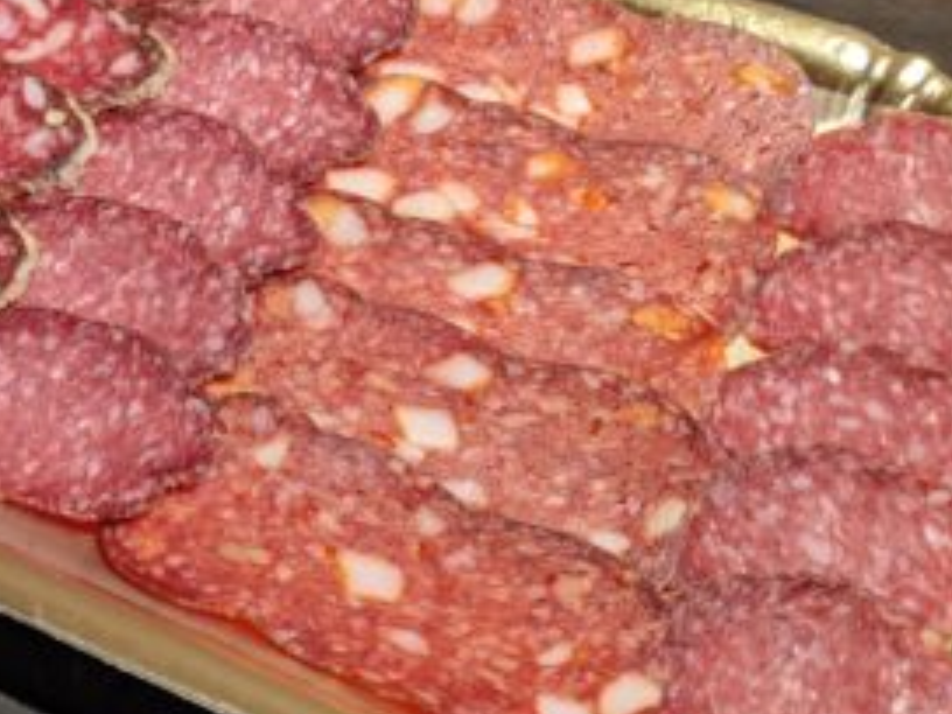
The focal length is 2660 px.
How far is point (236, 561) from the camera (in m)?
0.577
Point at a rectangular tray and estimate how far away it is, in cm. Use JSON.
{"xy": [190, 649], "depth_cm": 55.8}
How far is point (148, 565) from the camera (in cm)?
57.6
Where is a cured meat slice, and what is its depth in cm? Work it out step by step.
Location: (411, 600)
Opposite edges: (173, 495), (649, 705)
Size in the image = √((649 − 173)² + (705 − 495)²) = 520 px
Physical size ≈ 11.2 cm
Distance from the camera = focal length × physical size / size in the image = 2660 × 11.2 / 520 = 57.3 cm
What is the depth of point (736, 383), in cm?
61.9
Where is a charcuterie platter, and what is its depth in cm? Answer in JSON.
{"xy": [348, 330], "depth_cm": 62.0}
